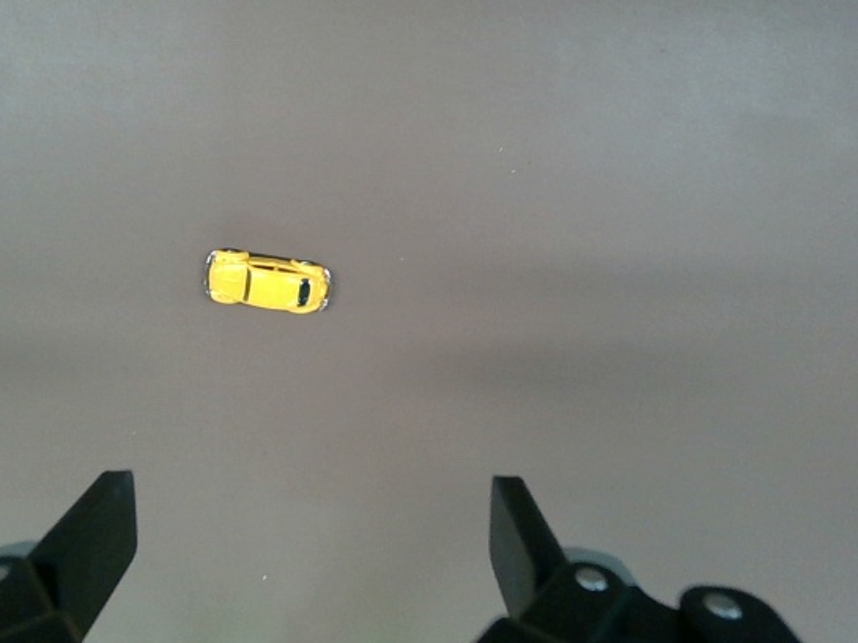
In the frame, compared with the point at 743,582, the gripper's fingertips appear higher.
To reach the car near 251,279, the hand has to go left.
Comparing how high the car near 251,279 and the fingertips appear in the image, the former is higher.
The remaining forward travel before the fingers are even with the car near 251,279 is 36.8 centimetres.
